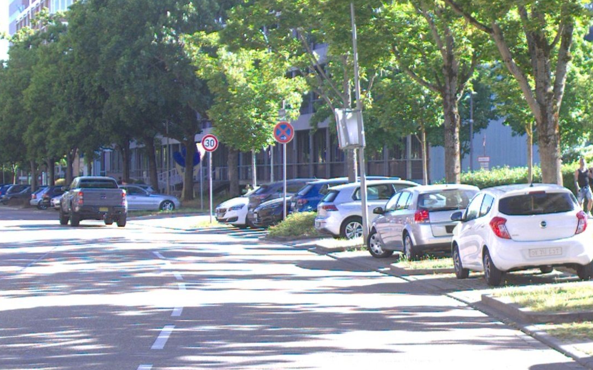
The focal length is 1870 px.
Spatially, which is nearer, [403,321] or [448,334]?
[448,334]

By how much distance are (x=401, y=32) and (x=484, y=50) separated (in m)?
5.98

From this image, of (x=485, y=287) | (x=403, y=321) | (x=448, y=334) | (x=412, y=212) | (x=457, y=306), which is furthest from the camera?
(x=412, y=212)

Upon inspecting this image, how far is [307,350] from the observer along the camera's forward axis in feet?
56.9

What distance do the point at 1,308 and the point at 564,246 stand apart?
8413 millimetres

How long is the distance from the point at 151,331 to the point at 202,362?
3.45 metres

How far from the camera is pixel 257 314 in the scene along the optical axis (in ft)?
73.6

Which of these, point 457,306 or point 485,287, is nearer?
point 457,306

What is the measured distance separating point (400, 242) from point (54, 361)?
22.6 metres

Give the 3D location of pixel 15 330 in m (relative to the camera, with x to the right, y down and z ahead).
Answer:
(-3.04, 1.57, 20.32)

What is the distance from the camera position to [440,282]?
29.7 m

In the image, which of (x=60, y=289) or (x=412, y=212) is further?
(x=412, y=212)

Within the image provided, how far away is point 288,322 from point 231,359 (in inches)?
177

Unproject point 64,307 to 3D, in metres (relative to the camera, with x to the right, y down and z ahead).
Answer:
(-2.99, 1.57, 24.17)

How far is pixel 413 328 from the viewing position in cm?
2008

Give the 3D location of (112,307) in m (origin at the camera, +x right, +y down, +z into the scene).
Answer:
(-2.34, 1.56, 23.89)

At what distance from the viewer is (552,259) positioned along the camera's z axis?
1075 inches

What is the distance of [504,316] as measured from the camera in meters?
22.2

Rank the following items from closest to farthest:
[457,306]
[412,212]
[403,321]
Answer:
[403,321] < [457,306] < [412,212]

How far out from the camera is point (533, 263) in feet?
90.4

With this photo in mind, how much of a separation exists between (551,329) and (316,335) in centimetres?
253

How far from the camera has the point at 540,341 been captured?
61.5 ft

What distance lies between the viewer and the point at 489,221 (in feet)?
94.7
